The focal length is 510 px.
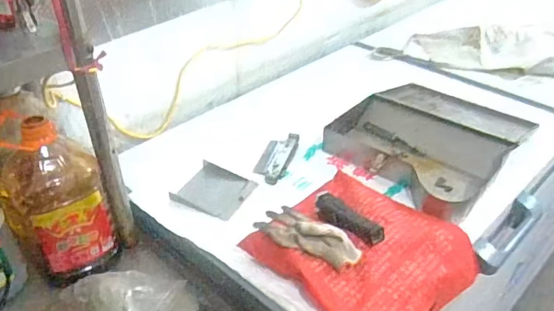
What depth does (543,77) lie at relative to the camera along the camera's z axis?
4.563 ft

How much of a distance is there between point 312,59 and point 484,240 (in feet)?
2.629

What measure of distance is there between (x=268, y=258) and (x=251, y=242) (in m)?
0.040

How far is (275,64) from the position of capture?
147.9 cm

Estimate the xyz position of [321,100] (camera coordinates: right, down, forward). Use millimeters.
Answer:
(120, -149, 1391)

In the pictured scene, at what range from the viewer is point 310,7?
1.471 meters

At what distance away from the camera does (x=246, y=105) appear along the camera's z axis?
1.418 metres

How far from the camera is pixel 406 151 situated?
113.8 cm

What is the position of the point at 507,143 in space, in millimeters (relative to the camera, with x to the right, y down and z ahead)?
(490, -27, 1084)

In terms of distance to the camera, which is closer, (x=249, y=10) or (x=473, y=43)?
(x=249, y=10)

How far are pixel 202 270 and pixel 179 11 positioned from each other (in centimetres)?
64.4

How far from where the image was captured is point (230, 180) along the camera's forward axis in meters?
1.057

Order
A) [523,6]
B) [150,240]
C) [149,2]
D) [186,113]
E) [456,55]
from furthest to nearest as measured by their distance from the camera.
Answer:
[523,6] > [456,55] > [186,113] > [149,2] > [150,240]

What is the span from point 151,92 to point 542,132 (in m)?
0.935

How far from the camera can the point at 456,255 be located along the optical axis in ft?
2.970

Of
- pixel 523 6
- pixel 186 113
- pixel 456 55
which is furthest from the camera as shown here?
pixel 523 6

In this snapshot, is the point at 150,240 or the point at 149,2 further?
the point at 149,2

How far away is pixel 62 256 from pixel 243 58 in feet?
2.458

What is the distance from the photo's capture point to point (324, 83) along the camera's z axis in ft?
4.771

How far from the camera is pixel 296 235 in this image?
848 mm

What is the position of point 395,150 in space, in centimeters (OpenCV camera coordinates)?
(26.5, -1.0, 113.5)

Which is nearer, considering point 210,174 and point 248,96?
point 210,174

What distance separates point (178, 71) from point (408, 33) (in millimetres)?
762
